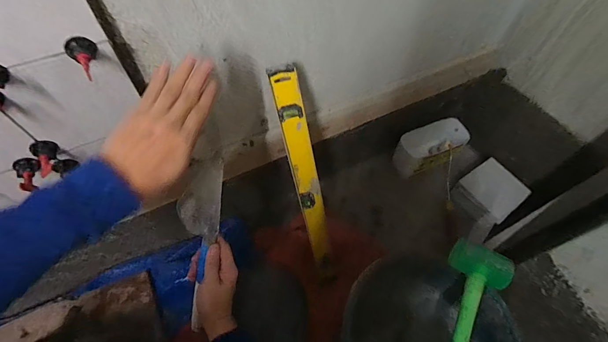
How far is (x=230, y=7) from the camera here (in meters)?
0.455

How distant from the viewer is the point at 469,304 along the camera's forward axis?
1.808 feet

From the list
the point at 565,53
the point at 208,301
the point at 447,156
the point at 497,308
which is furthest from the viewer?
the point at 447,156

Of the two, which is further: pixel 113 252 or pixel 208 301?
pixel 113 252

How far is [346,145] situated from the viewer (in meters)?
1.111

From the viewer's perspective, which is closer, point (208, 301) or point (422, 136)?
point (208, 301)

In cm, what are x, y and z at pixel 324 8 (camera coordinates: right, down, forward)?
(3.5, -27.2, 53.8)

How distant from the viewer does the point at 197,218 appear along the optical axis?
498 mm

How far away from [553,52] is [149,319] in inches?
49.34

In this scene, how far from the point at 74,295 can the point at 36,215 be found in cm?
71.2

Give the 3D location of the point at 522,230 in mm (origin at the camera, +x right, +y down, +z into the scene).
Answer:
(582, 158, 859)

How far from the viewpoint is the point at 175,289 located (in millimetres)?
887

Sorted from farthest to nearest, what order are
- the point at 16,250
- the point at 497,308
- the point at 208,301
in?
the point at 497,308
the point at 208,301
the point at 16,250

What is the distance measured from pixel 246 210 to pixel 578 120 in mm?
923

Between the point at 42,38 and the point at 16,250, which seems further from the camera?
the point at 42,38

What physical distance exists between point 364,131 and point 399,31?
45.6 centimetres

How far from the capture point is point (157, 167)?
355mm

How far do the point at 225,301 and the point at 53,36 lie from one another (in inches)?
16.76

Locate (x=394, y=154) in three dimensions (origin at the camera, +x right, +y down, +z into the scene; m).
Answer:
(0.306, -0.054, 1.090)

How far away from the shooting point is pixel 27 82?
0.386 metres

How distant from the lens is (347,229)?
103.6cm

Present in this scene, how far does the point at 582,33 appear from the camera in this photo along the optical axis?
2.460ft

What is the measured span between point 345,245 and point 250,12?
2.459 ft
